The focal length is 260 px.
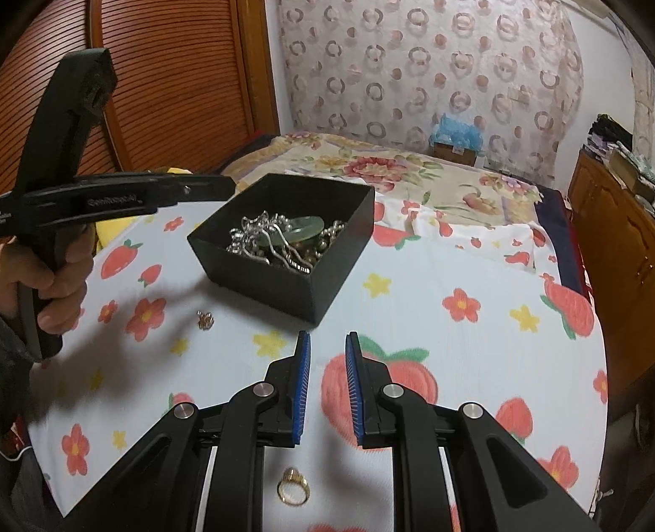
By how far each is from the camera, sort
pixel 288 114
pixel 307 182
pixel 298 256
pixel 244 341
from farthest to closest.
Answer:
1. pixel 288 114
2. pixel 307 182
3. pixel 298 256
4. pixel 244 341

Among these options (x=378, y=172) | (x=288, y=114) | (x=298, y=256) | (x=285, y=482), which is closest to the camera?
(x=285, y=482)

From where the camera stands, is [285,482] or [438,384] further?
[438,384]

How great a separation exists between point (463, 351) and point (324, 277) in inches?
4.65

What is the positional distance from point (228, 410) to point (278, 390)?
19 mm

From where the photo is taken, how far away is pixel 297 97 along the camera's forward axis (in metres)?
1.89

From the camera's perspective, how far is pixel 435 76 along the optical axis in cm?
134.3

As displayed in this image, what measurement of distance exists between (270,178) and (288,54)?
214.6cm

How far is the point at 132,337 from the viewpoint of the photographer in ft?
0.65

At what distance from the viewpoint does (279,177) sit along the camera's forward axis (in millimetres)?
275

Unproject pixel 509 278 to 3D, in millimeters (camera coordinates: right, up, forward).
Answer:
(180, -11, 212)

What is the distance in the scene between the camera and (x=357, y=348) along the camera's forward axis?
0.10 m

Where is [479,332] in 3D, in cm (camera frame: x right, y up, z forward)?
(12.1, -5.2, 17.6)

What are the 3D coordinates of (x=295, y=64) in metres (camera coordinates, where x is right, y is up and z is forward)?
(-0.262, 1.674, 1.663)

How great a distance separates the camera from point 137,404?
14.8cm

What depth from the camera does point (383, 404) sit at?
73 mm

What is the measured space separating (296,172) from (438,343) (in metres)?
0.99

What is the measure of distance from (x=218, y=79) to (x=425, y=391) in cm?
131.4

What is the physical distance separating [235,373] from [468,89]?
2.02 meters

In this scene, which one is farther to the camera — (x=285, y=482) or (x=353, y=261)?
(x=353, y=261)

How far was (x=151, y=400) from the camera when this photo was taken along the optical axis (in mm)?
152

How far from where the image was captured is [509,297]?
0.20 meters
